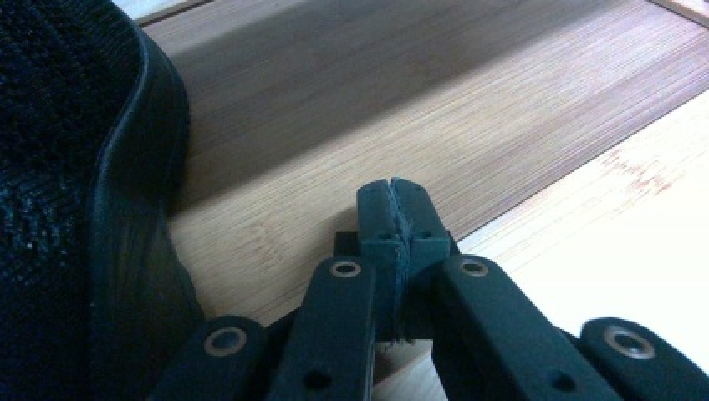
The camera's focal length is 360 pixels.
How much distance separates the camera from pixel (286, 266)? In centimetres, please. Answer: 11.6 cm
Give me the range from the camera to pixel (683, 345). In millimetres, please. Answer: 92 mm
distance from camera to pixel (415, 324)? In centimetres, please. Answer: 8.1 cm
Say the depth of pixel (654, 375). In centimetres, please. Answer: 5.0 cm
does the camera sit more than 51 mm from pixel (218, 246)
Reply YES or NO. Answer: YES
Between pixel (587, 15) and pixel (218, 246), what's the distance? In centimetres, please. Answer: 18.5 cm
